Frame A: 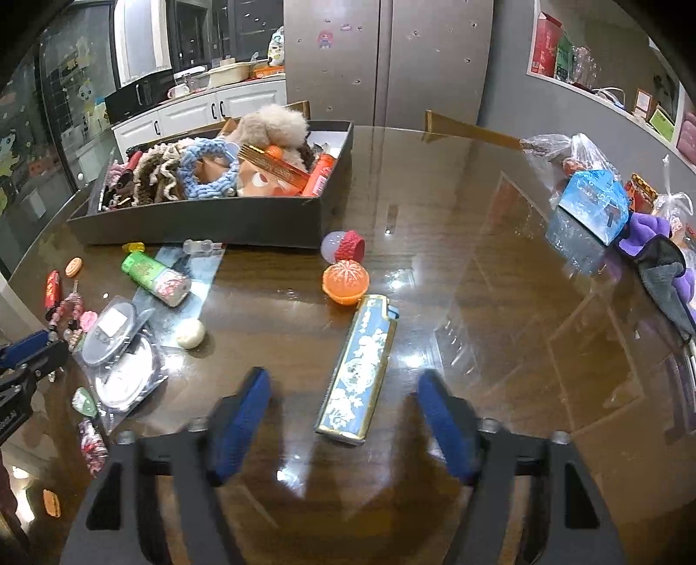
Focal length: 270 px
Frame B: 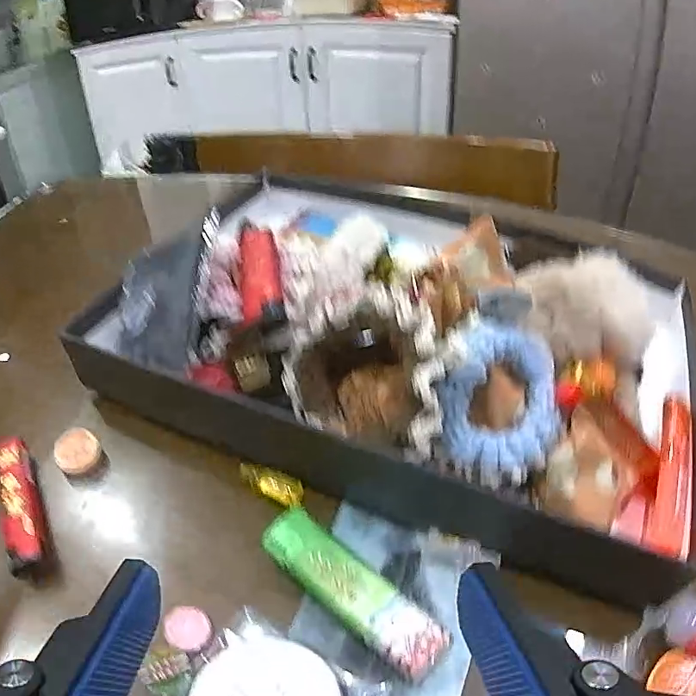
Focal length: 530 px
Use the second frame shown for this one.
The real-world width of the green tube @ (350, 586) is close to 2.4 centimetres.
